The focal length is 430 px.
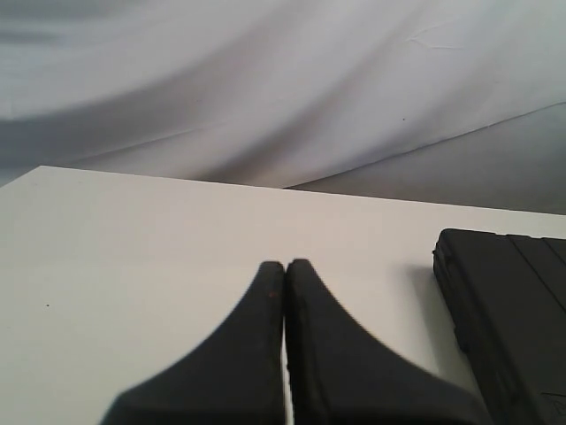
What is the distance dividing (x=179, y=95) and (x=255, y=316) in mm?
873

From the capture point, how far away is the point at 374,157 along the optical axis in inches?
35.94

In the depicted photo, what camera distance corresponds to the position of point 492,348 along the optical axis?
1.081ft

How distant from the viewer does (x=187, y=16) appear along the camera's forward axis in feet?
2.786

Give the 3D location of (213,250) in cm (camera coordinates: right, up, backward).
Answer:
(-8.3, -7.0, -53.4)

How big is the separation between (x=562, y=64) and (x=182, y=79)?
2.354 feet

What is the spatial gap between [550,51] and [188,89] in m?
0.684

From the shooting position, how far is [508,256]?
0.435 meters

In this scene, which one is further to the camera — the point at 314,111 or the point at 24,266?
the point at 314,111

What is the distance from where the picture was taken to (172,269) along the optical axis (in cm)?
49.3

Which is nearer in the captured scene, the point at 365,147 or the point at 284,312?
the point at 284,312

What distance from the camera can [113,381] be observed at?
0.350 m

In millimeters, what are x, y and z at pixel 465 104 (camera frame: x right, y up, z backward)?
(356, 171, -848)

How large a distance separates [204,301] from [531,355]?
28.9cm

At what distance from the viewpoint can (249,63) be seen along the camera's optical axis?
860 millimetres

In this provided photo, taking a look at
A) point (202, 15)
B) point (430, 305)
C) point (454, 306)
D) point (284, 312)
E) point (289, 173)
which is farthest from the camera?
point (289, 173)

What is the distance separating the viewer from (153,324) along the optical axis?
411 millimetres

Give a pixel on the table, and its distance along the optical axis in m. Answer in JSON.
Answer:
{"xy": [133, 266], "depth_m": 0.495}

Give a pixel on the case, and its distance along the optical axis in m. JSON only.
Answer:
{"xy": [508, 310], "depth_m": 0.356}
